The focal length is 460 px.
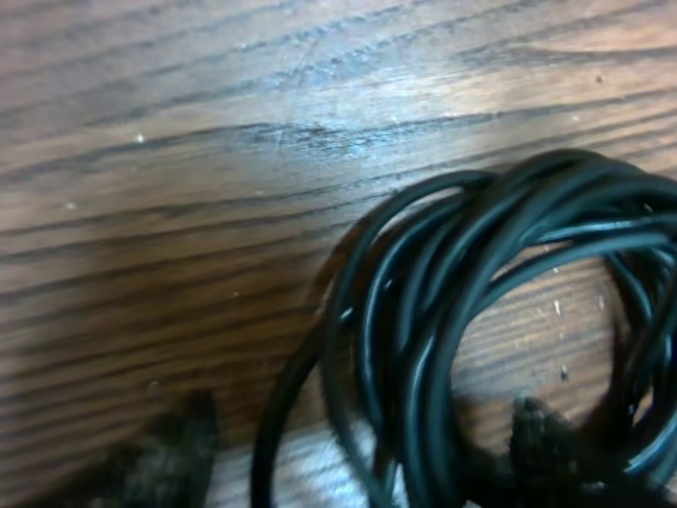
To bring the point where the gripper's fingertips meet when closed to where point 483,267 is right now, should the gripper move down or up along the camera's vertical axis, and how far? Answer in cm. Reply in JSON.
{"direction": "up", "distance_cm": 3.1}

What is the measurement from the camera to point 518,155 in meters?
0.109

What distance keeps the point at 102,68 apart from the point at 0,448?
0.081m

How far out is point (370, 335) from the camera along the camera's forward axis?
0.100 m

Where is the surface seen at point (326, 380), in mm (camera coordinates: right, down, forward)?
(-2, 28, 101)

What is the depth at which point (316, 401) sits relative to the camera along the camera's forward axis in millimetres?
107

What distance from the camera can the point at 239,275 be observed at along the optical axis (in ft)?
0.336

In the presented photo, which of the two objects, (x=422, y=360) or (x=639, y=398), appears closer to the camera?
(x=422, y=360)

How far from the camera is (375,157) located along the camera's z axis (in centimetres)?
10.4

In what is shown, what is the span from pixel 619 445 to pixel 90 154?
0.142m

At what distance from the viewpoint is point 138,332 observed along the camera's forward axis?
0.330 ft

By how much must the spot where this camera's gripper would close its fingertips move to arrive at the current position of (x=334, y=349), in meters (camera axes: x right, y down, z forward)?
(-0.006, -0.013, 0.006)

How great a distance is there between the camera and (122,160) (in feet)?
0.320

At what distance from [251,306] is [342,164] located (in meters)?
0.038

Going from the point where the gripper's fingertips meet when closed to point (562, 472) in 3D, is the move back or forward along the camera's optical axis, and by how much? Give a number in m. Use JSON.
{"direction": "back", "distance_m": 0.026}

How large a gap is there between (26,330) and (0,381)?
0.012 meters

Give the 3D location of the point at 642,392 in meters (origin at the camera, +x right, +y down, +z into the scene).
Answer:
(0.079, 0.036, 0.113)

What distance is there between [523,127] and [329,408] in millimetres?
81

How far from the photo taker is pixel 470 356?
111 mm

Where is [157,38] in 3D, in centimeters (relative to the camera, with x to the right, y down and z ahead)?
(-3.7, -4.4, 9.7)

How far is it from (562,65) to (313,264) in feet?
0.255

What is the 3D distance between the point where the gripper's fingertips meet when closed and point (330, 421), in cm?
1.2

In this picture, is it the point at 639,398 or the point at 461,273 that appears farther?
the point at 639,398

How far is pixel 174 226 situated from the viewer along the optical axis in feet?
0.328
